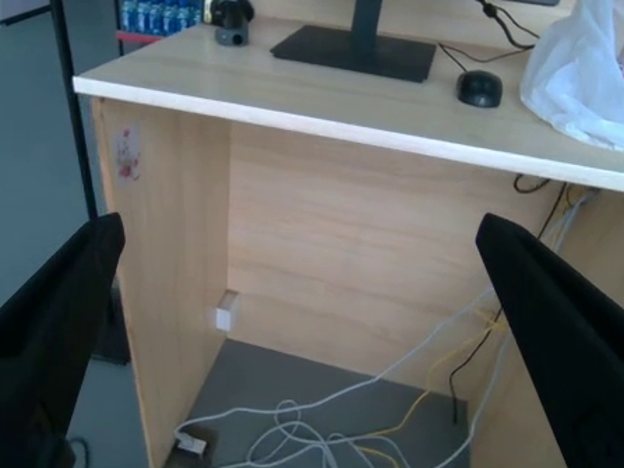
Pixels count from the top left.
[INFO] estimated 3D distance, the point at <606, 176> to the point at <275, 171>: 0.7 meters.
[INFO] more distant of the point at <78, 30> / the point at <397, 337>: The point at <78, 30>.
[INFO] the point at <412, 389> or the point at <606, 176> in front: The point at <606, 176>.
[INFO] the point at <225, 317> distance to camera: 1.3 meters.
[INFO] 3D dist the point at <457, 383> to the point at <78, 30>: 3.2 meters.
[INFO] lens-to-point at <275, 171> distance: 1.1 meters.
[INFO] the point at <457, 383> depth from viewpoint: 1.3 meters.
[INFO] the point at <225, 317> / the point at <397, 337> distance: 0.5 meters.
